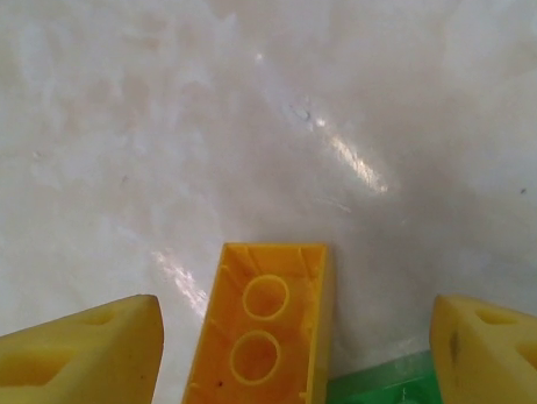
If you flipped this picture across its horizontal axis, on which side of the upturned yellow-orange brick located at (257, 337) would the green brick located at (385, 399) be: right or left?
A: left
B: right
B
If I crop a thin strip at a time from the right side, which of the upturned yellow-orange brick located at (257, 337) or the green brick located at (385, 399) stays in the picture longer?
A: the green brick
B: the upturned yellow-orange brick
B
